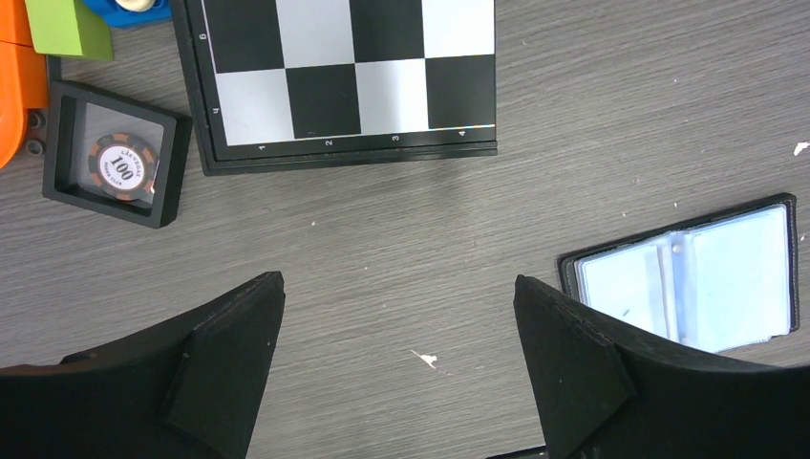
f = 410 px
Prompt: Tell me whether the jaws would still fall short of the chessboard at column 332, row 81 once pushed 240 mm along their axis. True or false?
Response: false

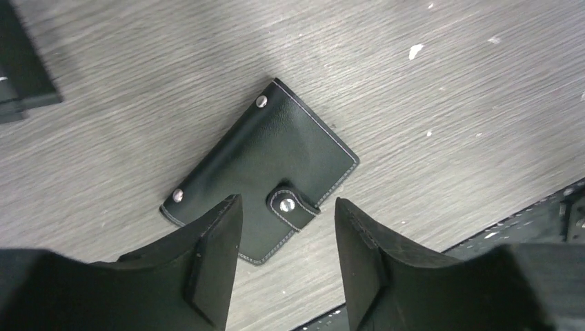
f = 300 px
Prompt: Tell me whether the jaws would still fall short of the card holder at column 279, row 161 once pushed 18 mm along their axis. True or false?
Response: true

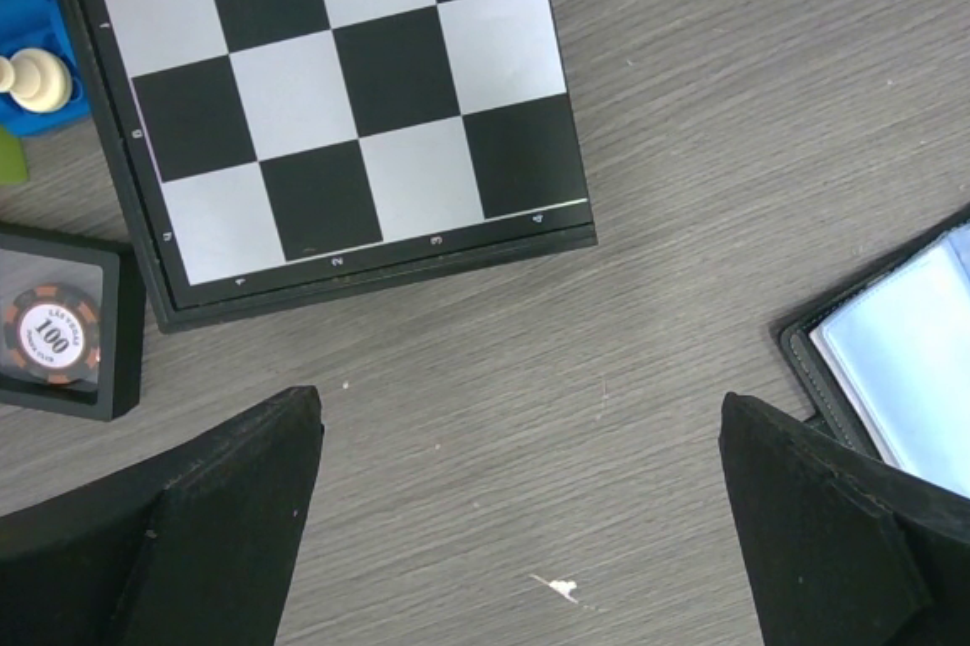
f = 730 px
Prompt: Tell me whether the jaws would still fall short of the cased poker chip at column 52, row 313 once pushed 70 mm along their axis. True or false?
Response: true

